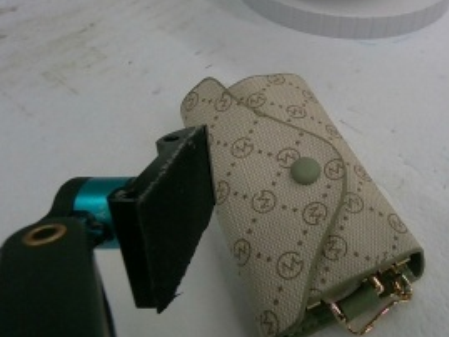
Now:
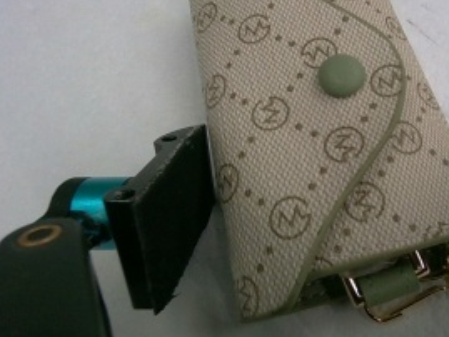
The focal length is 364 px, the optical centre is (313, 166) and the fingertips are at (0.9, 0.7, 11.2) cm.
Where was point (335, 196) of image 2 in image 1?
[316, 246]
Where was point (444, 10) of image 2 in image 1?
[364, 110]
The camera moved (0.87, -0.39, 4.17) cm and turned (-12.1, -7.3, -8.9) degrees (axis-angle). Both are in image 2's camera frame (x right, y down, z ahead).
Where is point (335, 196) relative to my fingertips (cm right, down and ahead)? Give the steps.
Same point in image 1: (316, 246)
Lens distortion: small
With the camera's turn undone = (316, 246) rotated by (12.1, 7.3, 8.9) degrees = (356, 171)
Disparity in y = 171 − 196 = -25 px
Pixels from centre = 171 − 166 = 5 px
Depth = (focal length × move down − pixels from centre × move ahead) ÷ disparity = (364 × (-0.39) − 5 × 4.17) ÷ (-25) = (-141.96 − 20.85) ÷ (-25) = -162.81 ÷ (-25) = 6.5 cm
Right of the camera = (x − centre x) × depth ÷ focal length = (335 − 313) × 6.5 ÷ 364 = 0.4 cm
Down from the camera = (y − centre y) × depth ÷ focal length = (196 − 166) × 6.5 ÷ 364 = 0.5 cm
From the fingertips = (right, down, depth) − fingertips = (0.4, 0.5, 6.5) − (0.9, 0.7, 11.2) = (-0.5, -0.2, -4.7) cm
Between the fingers? maybe
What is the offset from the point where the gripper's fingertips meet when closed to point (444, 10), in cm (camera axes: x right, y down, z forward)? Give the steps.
Same point in image 1: (364, 110)
Lens distortion: small
With the camera's turn undone = (364, 110) rotated by (12.1, 7.3, 8.9) degrees = (432, 38)
Disparity in y = 38 − 10 = 28 px
Pixels from centre = 38 − 166 = -128 px
Depth = (focal length × move down − pixels from centre × move ahead) ÷ disparity = (364 × (-0.39) − (-128) × 4.17) ÷ 28 = (-141.96 − (-533.76)) ÷ 28 = 391.8 ÷ 28 = 14.0 cm
Right of the camera = (x − centre x) × depth ÷ focal length = (444 − 313) × 14.0 ÷ 364 = 5.0 cm
Down from the camera = (y − centre y) × depth ÷ focal length = (10 − 166) × 14.0 ÷ 364 = -6.0 cm
From the fingertips = (right, down, depth) − fingertips = (5.0, -6.0, 14.0) − (0.9, 0.7, 11.2) = (4.1, -6.7, 2.8) cm
Between the fingers? no
